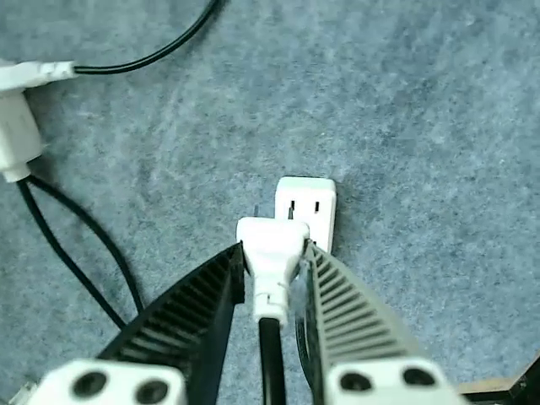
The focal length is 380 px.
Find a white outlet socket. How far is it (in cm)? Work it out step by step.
Location: (305, 207)
Edges: (275, 211), (334, 215)
Apparent span = √((334 - 275)² + (215 - 211)²) = 59 px
Physical span ≈ 2.9 cm
Distance from the camera = focal length × physical span / apparent span = 380 × 2.9 / 59 = 18.7 cm
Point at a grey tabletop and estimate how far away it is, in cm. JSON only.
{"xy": [421, 126], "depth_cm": 18.8}
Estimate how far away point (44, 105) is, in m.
0.195
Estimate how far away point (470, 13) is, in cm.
16.9
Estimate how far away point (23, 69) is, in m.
0.169
